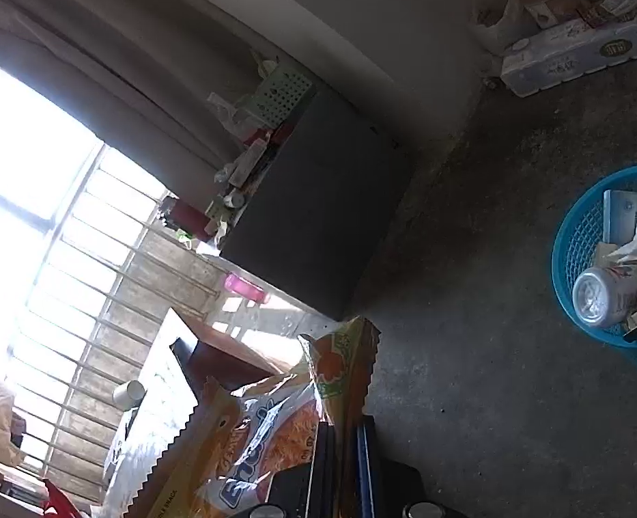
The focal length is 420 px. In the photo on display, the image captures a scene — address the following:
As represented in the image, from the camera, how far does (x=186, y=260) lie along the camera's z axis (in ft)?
7.725

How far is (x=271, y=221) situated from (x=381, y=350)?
43.4 cm

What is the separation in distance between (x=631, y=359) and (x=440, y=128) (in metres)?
0.908

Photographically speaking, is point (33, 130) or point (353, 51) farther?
point (33, 130)

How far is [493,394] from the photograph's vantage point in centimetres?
67.3

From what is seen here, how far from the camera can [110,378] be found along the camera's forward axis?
2.212 metres

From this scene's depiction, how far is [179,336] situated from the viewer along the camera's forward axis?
869 mm

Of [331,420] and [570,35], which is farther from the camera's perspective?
[570,35]

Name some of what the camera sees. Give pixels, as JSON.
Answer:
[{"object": "blue mesh trash basket", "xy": [570, 242]}, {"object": "yellow-orange snack bag", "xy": [235, 439]}]

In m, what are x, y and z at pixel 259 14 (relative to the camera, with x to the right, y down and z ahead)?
(-0.183, -0.745, 1.106)

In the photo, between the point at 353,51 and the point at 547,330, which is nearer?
the point at 547,330

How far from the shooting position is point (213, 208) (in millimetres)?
1152

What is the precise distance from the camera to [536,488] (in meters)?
0.506

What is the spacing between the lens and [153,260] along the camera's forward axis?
227.1 cm

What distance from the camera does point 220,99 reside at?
1.169 meters

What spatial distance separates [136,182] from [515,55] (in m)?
1.938

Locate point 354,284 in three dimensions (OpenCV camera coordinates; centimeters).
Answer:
(10.4, 7.4, 122.7)

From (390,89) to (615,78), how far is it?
2.078 ft
